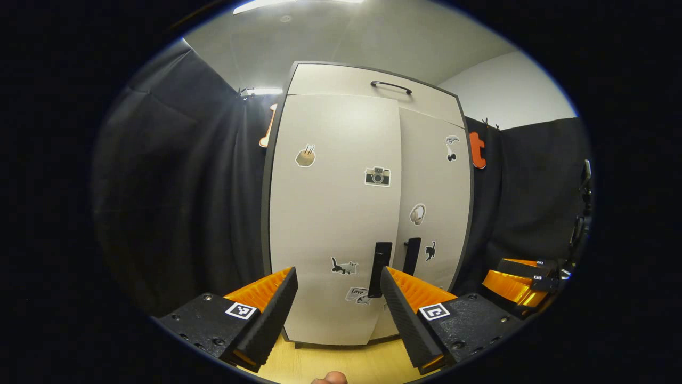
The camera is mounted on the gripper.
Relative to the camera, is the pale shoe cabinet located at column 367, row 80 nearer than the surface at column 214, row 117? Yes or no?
Yes.
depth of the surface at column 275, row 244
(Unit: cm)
Roughly 29.2 centimeters from the viewpoint.
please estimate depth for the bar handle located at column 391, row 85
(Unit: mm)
Estimated at 334 millimeters.
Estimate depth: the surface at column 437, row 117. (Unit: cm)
The depth is 36.8 centimeters.
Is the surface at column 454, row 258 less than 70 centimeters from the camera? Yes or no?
Yes.
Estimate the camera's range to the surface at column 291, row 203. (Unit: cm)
Around 29.6 centimeters.
